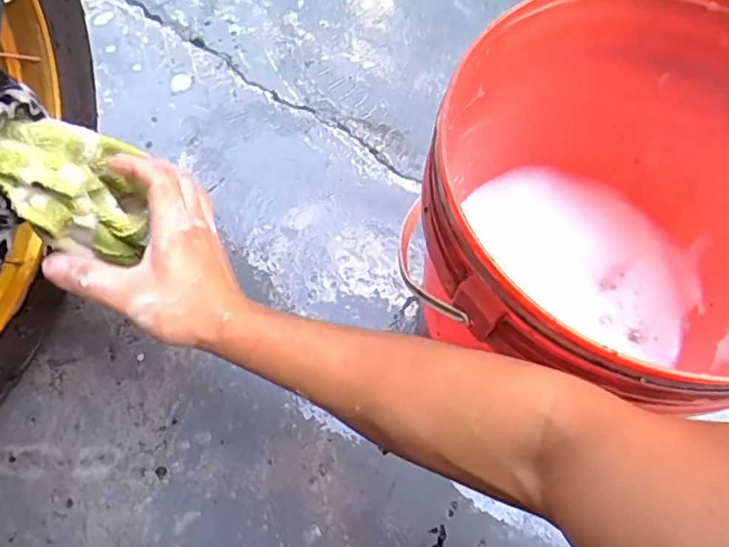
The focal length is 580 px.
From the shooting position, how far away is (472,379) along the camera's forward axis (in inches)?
12.81

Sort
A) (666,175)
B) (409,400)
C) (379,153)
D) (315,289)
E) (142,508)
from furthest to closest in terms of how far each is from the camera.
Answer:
(379,153) → (315,289) → (142,508) → (666,175) → (409,400)

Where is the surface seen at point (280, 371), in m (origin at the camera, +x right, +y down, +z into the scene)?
(-0.055, 0.065, 0.384)

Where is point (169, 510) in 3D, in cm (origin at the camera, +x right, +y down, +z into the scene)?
(-20.7, 25.2, 61.5)

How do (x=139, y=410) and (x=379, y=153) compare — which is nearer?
(x=139, y=410)

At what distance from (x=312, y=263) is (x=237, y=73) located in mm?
325

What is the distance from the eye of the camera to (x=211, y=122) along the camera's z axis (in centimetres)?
81.6

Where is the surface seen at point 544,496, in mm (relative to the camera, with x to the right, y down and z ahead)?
(92, 114, 296)

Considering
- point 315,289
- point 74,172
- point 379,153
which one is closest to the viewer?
point 74,172

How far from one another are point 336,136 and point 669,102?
1.395 ft

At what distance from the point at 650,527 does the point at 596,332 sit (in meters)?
0.39

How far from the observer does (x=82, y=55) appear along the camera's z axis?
0.60 meters

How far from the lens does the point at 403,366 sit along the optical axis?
0.35 metres

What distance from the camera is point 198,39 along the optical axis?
0.87 m

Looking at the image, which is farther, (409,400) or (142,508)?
(142,508)

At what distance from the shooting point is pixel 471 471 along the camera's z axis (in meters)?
0.32

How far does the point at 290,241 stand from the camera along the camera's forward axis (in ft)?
2.42

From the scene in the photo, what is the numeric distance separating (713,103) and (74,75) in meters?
0.60

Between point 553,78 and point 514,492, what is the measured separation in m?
0.36

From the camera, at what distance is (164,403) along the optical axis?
0.66 meters

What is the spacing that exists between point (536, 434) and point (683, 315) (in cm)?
37.3

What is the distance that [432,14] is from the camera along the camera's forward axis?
89.0cm
